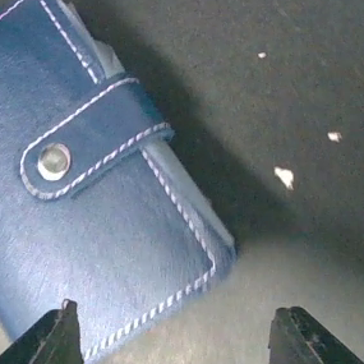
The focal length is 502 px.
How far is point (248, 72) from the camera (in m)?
0.151
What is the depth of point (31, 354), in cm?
7.3
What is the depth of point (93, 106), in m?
0.141
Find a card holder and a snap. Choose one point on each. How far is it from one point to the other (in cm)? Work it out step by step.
Card holder: at (57, 192), depth ~ 14.1 cm
Snap: at (54, 160), depth ~ 14.2 cm
Offset in the image plane ~ 0.9 cm
Depth offset = 14.2 - 14.1 = 0.1 cm
Distance = sqrt(offset in the image plane**2 + depth offset**2) = sqrt(0.9**2 + 0.1**2) = 0.9 cm
